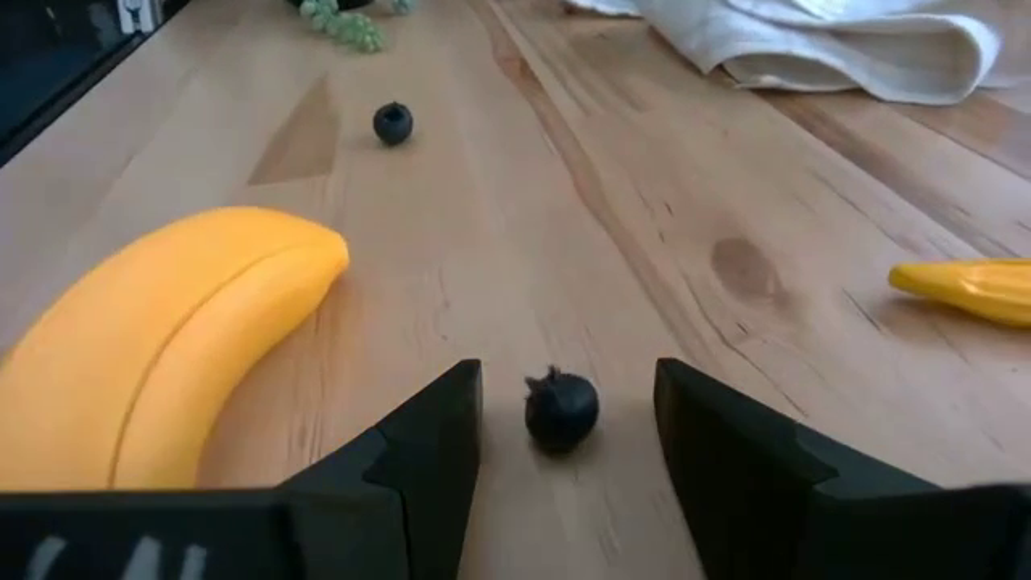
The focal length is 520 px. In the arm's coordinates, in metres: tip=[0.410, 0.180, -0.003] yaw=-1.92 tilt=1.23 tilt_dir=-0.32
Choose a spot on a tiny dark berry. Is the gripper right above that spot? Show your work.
Tiny dark berry: at (563, 408)
Going straight down, the gripper lands at: (576, 378)
Offset right in the picture: about -0.003 m
Offset up in the picture: about -0.011 m
Picture right, in the arm's axes = (cos(yaw), sin(yaw)) = (cos(-1.92), sin(-1.92)) = (-0.342, -0.940)
Picture up, in the arm's axes = (-sin(yaw), cos(yaw)) = (0.940, -0.342)
Move = offset right * picture right + offset up * picture up = -0.003 * (-0.342, -0.940) + (-0.011) * (0.940, -0.342) = (-0.009, 0.007) m
Goal = tip + move = (0.410, 0.180) + (-0.009, 0.007) = (0.401, 0.187) m
Length of the move = sqrt((-0.009)^2 + 0.007^2) = 0.011 m
Lined up (within 0.02 m)? 0.011 < 0.02, so yes
